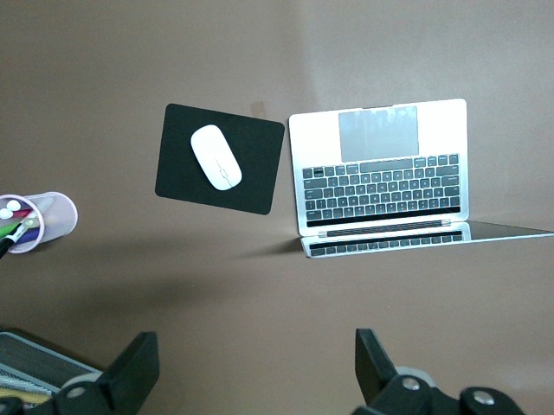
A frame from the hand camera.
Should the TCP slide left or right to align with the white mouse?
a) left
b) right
a) left
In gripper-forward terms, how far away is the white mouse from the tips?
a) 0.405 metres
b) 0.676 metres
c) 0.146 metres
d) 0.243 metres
a) 0.405 metres
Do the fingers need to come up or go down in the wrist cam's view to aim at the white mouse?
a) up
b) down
a) up
